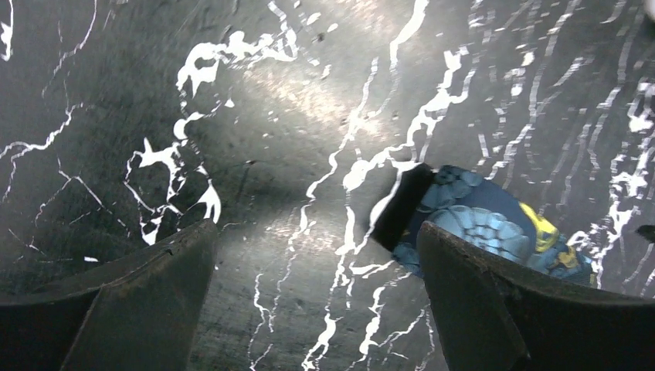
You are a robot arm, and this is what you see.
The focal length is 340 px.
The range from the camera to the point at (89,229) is 0.17 meters.
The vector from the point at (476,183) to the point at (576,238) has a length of 0.17 meters.
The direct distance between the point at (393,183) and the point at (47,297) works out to 0.18 meters.
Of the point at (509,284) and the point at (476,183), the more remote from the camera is the point at (476,183).
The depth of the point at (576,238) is 0.28 meters.
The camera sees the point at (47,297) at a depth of 0.06 meters.
